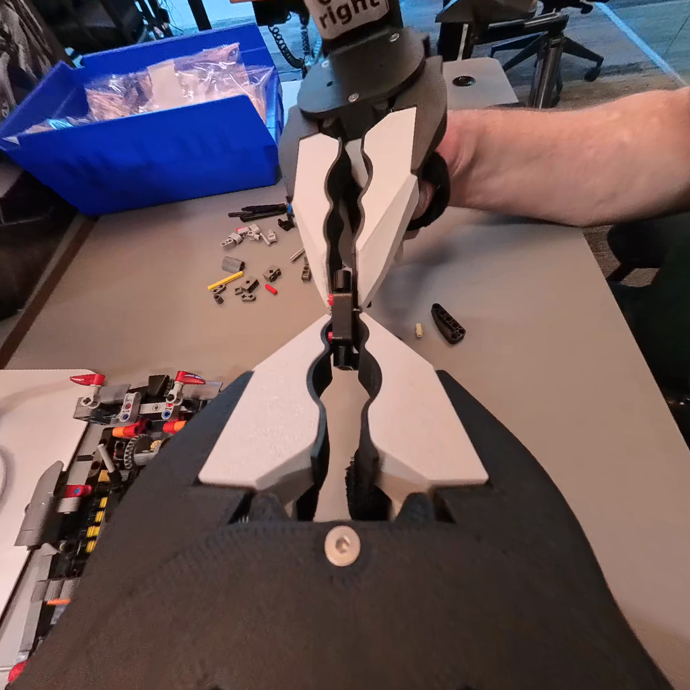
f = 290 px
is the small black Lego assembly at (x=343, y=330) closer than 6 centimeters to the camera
No
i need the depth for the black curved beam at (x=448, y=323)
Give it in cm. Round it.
25 centimeters
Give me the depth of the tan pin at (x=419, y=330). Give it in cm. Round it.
25 centimeters
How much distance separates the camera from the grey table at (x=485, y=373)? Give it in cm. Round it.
24 centimeters
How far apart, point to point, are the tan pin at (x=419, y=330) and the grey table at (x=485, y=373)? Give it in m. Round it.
0.06 meters
